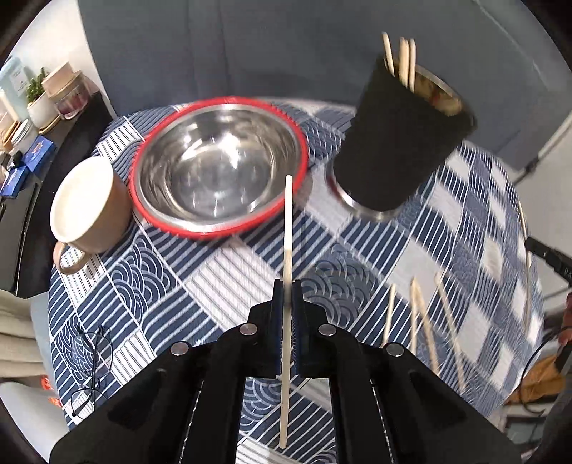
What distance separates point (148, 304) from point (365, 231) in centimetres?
25.3

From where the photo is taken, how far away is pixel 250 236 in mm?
229

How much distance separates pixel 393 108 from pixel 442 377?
312mm

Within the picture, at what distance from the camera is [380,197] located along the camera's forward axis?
0.220 meters

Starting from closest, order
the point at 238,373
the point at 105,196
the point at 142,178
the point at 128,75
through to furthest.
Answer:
the point at 238,373 → the point at 105,196 → the point at 142,178 → the point at 128,75

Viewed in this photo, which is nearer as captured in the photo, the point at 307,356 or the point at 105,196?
the point at 307,356

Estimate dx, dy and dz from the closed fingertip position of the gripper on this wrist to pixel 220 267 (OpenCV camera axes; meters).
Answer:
(-0.064, 0.000, 0.081)

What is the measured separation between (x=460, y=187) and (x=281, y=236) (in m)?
0.357

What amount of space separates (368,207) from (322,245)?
7.2 centimetres

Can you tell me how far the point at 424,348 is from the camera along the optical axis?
198mm

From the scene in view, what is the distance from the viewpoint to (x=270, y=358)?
0.223 feet

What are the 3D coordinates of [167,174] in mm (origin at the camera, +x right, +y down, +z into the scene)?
(-127, -63, 208)

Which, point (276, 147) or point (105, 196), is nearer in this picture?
point (105, 196)

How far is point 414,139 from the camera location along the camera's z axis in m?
0.143

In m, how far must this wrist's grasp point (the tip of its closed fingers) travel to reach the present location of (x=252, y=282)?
0.087

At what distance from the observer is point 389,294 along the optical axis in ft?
0.725

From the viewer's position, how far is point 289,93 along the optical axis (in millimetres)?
310

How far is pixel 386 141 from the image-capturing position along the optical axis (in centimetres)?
16.3

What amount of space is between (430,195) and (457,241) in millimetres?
84

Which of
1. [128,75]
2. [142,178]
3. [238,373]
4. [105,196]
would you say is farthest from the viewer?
[128,75]

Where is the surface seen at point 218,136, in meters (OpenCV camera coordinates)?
(-0.080, -0.115, 0.239)

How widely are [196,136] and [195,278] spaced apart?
16.3cm

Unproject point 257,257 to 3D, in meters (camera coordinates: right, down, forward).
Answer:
(-0.027, 0.025, 0.221)

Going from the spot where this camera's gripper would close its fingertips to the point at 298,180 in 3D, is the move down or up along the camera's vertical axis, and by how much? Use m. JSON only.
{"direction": "up", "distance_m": 0.080}

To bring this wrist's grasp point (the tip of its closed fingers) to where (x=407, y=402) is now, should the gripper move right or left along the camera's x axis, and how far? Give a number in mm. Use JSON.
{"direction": "right", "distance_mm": 34}

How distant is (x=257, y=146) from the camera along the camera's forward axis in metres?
0.239

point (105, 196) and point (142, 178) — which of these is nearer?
point (105, 196)
